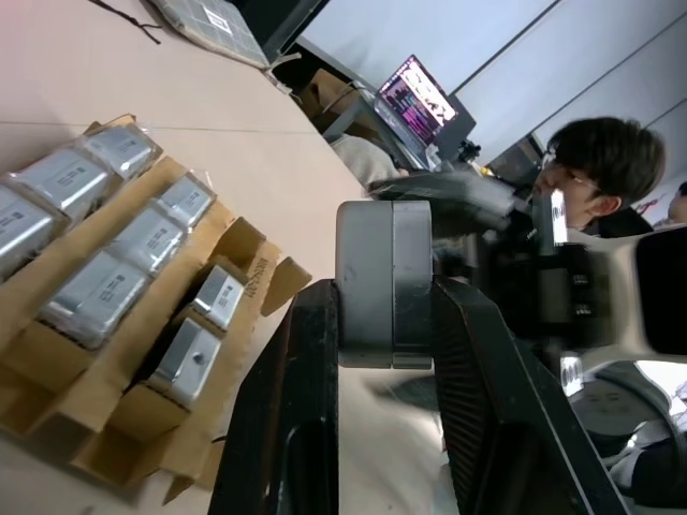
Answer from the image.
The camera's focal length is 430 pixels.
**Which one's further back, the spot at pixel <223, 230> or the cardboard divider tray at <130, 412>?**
spot at pixel <223, 230>

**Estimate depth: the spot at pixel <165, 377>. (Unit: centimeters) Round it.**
17

